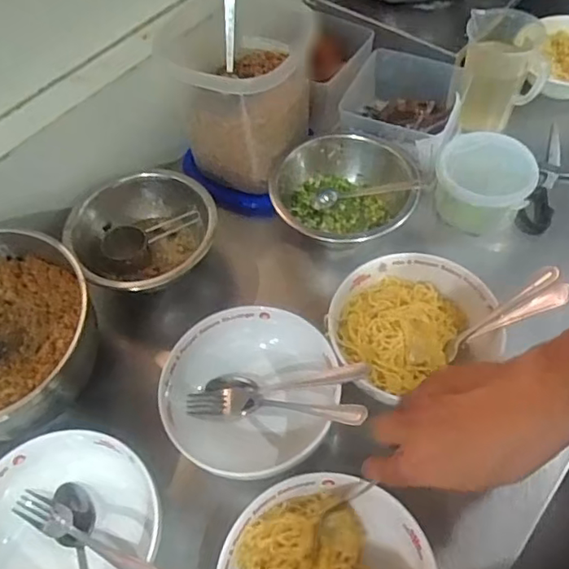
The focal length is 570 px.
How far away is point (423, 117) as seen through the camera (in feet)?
2.346

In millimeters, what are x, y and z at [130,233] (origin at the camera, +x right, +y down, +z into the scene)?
(-187, -62, 690)

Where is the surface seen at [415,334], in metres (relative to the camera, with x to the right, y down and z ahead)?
(0.134, 0.052, 0.577)

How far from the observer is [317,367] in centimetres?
58.3

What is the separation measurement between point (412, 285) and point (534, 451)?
31.2 centimetres

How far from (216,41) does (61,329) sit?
0.419 metres

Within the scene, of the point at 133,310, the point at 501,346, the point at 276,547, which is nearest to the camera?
the point at 276,547

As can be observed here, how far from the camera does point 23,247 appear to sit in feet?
1.974

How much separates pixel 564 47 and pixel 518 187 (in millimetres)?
307

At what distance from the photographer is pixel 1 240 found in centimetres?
58.6

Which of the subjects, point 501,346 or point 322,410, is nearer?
point 322,410

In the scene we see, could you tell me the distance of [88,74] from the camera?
0.648 metres

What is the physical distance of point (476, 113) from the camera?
0.775 m

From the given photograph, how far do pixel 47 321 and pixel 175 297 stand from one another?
0.163 m

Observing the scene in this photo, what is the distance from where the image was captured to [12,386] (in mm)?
535

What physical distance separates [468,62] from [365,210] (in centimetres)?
22.6

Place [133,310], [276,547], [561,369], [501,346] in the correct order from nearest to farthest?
[561,369] → [276,547] → [501,346] → [133,310]

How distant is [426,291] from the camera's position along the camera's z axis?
0.616 metres

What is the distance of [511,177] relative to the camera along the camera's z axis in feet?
2.182

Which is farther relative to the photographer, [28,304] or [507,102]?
[507,102]

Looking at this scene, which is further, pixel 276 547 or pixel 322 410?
pixel 322 410

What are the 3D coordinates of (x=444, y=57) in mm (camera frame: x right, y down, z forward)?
(210, -298, 746)

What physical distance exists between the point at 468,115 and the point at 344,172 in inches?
7.77
